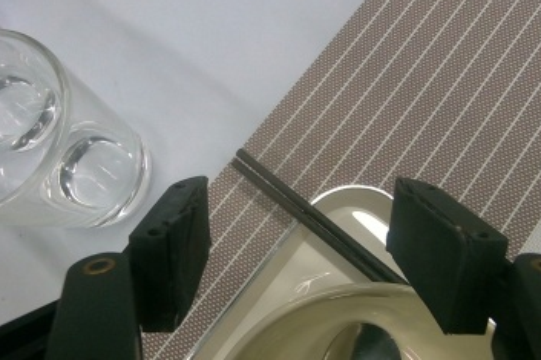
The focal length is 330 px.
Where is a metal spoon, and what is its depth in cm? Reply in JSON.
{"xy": [363, 342], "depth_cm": 14.7}
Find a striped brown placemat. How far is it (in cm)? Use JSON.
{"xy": [442, 95], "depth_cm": 19.5}
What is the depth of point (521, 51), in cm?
19.8
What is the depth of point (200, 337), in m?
0.174
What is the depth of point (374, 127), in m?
0.193
